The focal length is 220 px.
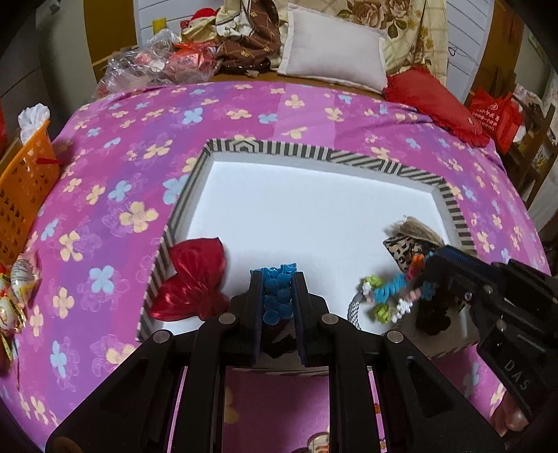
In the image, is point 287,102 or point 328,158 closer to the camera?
point 328,158

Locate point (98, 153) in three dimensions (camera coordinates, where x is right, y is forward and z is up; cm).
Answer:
(-32.6, 27.8, 13.7)

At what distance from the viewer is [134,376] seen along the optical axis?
46mm

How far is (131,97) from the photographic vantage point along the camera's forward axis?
425mm

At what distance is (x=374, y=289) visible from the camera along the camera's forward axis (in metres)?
0.173

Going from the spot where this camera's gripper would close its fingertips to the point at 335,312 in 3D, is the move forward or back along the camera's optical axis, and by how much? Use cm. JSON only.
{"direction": "forward", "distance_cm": 4.0}

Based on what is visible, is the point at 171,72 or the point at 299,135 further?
the point at 171,72

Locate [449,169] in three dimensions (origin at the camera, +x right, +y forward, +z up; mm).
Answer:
(357, 322, 120)

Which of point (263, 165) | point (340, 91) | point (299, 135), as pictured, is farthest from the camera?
point (340, 91)

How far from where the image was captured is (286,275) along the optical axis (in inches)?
5.11

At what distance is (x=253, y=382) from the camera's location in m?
0.136

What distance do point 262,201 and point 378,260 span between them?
13.7cm

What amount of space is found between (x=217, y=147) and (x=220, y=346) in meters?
0.232

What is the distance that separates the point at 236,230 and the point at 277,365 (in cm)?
13.1

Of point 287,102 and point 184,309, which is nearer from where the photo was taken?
point 184,309

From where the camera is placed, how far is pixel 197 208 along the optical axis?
0.722 feet

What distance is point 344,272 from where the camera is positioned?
0.192 m

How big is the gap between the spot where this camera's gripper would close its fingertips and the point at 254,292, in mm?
34

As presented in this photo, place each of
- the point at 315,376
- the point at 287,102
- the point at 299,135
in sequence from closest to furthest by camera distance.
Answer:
the point at 315,376, the point at 299,135, the point at 287,102

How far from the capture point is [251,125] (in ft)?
1.066

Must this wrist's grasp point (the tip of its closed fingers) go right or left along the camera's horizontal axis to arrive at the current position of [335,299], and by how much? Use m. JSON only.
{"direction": "right", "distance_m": 0.053}

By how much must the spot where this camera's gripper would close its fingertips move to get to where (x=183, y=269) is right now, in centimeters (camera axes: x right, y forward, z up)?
(-7.4, 2.8, 0.2)

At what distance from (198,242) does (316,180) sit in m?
0.157

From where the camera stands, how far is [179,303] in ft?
0.466

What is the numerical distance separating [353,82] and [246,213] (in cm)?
68.2

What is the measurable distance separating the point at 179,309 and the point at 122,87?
684mm

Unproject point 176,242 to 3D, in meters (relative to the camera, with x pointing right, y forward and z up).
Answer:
(-0.089, 0.180, -0.013)
